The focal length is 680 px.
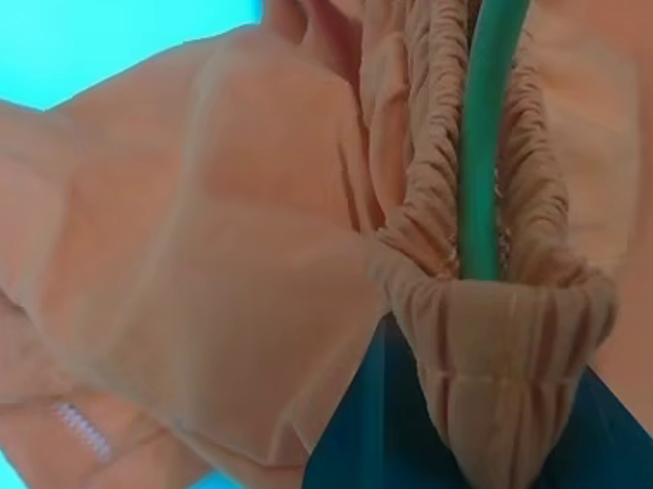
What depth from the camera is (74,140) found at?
0.604ft

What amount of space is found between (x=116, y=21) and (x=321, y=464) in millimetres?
240

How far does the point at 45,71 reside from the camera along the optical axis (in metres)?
0.264

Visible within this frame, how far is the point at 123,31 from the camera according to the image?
0.262 metres

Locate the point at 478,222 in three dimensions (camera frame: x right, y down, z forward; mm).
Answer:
(16, -2, 69)

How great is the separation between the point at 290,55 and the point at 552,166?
12.6 centimetres

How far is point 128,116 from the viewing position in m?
0.192

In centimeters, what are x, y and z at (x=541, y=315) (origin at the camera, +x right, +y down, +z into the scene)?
(1.8, 0.6, 5.4)

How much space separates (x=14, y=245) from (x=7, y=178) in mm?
17

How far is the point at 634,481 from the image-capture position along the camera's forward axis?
2.25 inches

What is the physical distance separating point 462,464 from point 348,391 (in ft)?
0.043

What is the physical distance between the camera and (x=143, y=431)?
17.9 centimetres

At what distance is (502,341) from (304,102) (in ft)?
0.419

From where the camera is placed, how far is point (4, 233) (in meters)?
0.174

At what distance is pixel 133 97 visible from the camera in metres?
0.198

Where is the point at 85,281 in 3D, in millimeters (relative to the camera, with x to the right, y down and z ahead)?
(-57, 9, 171)

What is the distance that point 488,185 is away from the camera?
0.070 metres
